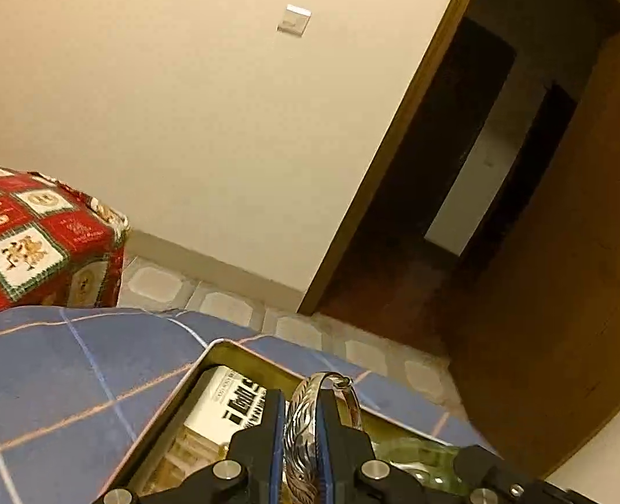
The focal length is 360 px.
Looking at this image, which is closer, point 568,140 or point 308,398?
point 308,398

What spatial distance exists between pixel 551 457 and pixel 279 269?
1243mm

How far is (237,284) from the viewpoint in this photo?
1.445 metres

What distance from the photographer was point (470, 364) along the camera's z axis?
1462 mm

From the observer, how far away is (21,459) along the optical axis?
12.6 cm

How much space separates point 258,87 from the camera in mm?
1120

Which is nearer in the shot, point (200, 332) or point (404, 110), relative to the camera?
point (200, 332)

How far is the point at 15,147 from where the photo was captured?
3.689ft

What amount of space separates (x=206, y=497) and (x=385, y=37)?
129.0 cm

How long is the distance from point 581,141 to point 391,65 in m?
0.932

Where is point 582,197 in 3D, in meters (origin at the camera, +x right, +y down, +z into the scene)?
(1.100, -0.269, 1.126)

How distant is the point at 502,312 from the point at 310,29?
53.73 inches

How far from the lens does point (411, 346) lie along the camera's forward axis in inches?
64.04

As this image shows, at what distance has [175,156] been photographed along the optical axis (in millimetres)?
1210

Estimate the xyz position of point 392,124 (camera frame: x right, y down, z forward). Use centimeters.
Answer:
(28.8, -45.1, 117.3)

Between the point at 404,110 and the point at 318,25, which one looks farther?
the point at 404,110

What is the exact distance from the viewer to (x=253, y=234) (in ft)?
4.440
